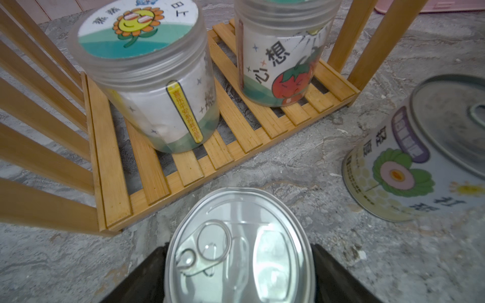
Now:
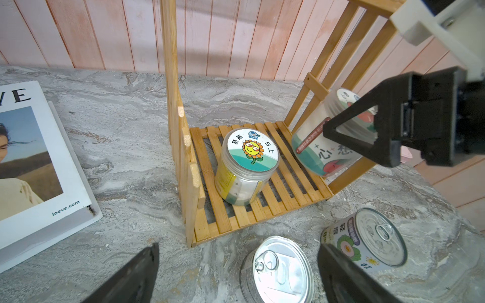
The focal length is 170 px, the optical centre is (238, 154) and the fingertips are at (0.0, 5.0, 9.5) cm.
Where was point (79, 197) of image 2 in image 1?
out of view
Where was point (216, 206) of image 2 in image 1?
[143, 164]
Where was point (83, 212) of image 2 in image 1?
out of view
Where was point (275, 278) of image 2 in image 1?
[221, 278]
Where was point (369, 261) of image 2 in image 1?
[460, 192]
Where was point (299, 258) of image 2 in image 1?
[281, 222]
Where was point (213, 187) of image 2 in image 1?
[141, 136]
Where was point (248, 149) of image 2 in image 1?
[126, 24]
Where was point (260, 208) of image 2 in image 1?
[221, 148]
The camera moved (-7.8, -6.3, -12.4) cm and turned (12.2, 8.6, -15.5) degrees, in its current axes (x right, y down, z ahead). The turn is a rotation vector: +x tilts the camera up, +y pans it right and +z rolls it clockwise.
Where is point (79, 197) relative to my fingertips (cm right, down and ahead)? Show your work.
In image 1: out of view, so can't triangulate
Depth by eye ≈ 20.7 cm
Right of the camera ≈ -19.4 cm
Down from the camera ≈ 4.8 cm
Offset = (right, down, depth) - fingertips = (-19.4, 4.8, 20.7) - (0.0, 5.0, 9.5) = (-19.4, -0.2, 11.2) cm
If I closed now, would that point be between the fingertips? no
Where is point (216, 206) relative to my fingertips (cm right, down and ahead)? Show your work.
In image 1: (143, 164)
Lens distortion: small
Without the rotation = (143, 164) rotated by (-12.2, -8.6, 15.5) degrees = (100, 171)
Parallax in x = 100 - 216 = -116 px
Pixels from centre = 100 - 238 = -138 px
Depth = (focal length * move right - pixels from centre * move ahead) / parallax = (170 * (-7.8) - (-138) * (-12.4)) / (-116) = (-1326 - 1711.2) / (-116) = -3037.2 / (-116) = 26.2 cm
Right of the camera ≈ -3.3 cm
Down from the camera ≈ 7.5 cm
Offset = (right, down, depth) - fingertips = (-3.3, 7.5, 26.2) - (0.0, 5.0, 9.5) = (-3.3, 2.5, 16.7) cm
If I closed now, would that point be between the fingertips? no
